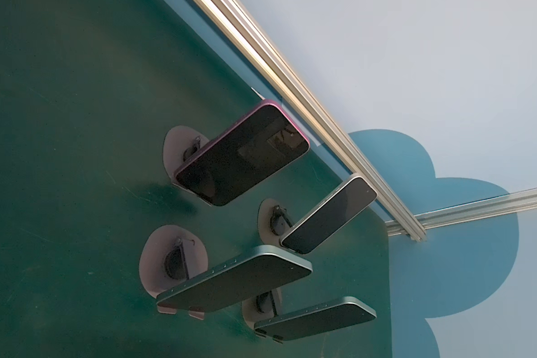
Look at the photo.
In a mirror-image copy of the picture, is the dark phone at <347, 311> farther left than the purple-edged phone at <260, 145>? yes
Would shifting the purple-edged phone at <260, 145> to the right, in the camera's view, reduce its clearance from the dark phone at <347, 311>? yes
